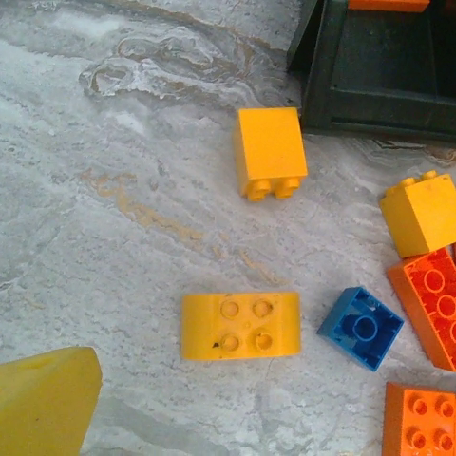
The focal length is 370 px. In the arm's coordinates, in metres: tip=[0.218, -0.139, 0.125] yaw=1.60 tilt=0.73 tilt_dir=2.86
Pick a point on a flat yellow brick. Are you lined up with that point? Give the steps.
Flat yellow brick: at (239, 326)
Where the gripper would land if lowered straight down: (236, 345)
Gap right in the picture ≈ 0.001 m
Gap up in the picture ≈ 0.009 m
Picture right, in the arm's axes = (cos(yaw), sin(yaw)) = (cos(1.60), sin(1.60)) = (-0.029, 1.000)
Picture up, in the arm's axes = (-sin(yaw), cos(yaw)) = (-1.000, -0.029)
Move = gap right * picture right + gap up * picture up = 0.001 * (-0.029, 1.000) + 0.009 * (-1.000, -0.029) = (-0.009, 0.001) m
Goal = tip + move = (0.218, -0.139) + (-0.009, 0.001) = (0.209, -0.138) m
Length of the move = sqrt((-0.009)^2 + 0.001^2) = 0.009 m
Lined up (within 0.02 m)? 0.009 < 0.02, so yes
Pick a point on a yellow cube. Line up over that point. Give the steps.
Yellow cube: at (271, 153)
Where the gripper would land if lowered straight down: (236, 345)
Gap right in the picture ≈ 0.014 m
Gap up in the picture ≈ 0.095 m
Picture right, in the arm's axes = (cos(yaw), sin(yaw)) = (cos(1.60), sin(1.60)) = (-0.029, 1.000)
Picture up, in the arm's axes = (-sin(yaw), cos(yaw)) = (-1.000, -0.029)
Move = gap right * picture right + gap up * picture up = 0.014 * (-0.029, 1.000) + 0.095 * (-1.000, -0.029) = (-0.095, 0.011) m
Goal = tip + move = (0.218, -0.139) + (-0.095, 0.011) = (0.123, -0.128) m
Length of the move = sqrt((-0.095)^2 + 0.011^2) = 0.096 m
Lined up before the move (within 0.02 m)? 0.096 >= 0.02, so no
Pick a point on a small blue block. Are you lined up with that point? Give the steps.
Small blue block: at (361, 328)
Where the gripper would land if lowered straight down: (236, 345)
Gap right in the picture ≈ 0.068 m
Gap up in the picture ≈ 0.007 m
Picture right, in the arm's axes = (cos(yaw), sin(yaw)) = (cos(1.60), sin(1.60)) = (-0.029, 1.000)
Picture up, in the arm's axes = (-sin(yaw), cos(yaw)) = (-1.000, -0.029)
Move = gap right * picture right + gap up * picture up = 0.068 * (-0.029, 1.000) + 0.007 * (-1.000, -0.029) = (-0.009, 0.068) m
Goal = tip + move = (0.218, -0.139) + (-0.009, 0.068) = (0.209, -0.071) m
Length of the move = sqrt((-0.009)^2 + 0.068^2) = 0.069 m
Lined up (within 0.02 m)? 0.069 >= 0.02, so no
